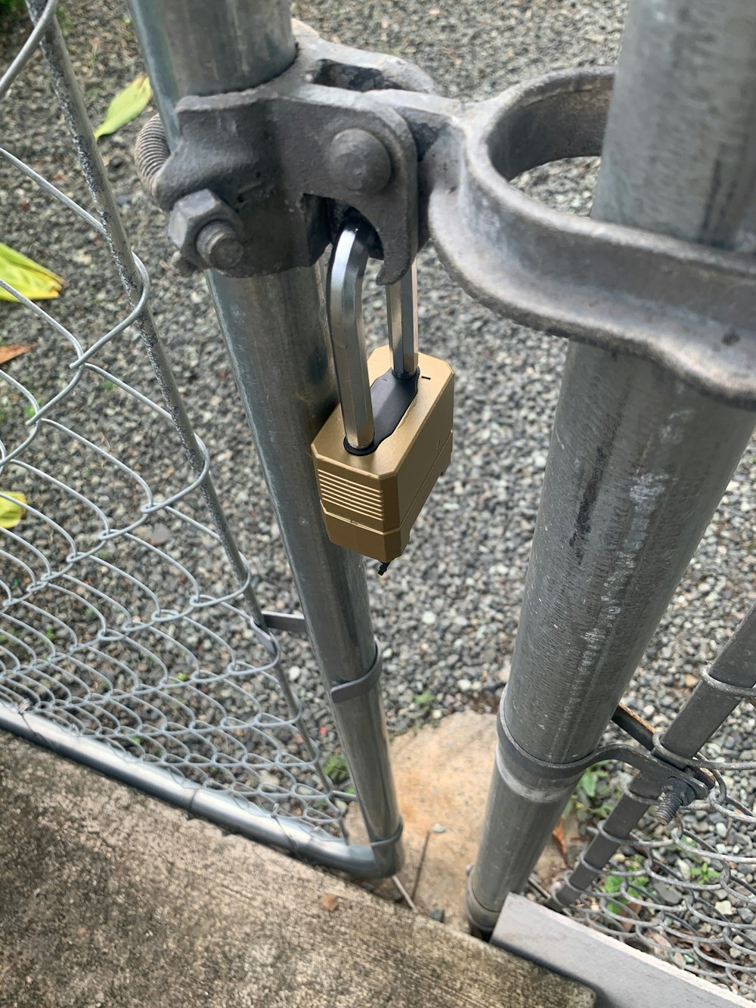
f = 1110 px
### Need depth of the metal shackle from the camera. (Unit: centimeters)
29.4 centimeters

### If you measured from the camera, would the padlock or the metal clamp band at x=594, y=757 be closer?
The padlock

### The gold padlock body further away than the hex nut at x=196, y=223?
Yes

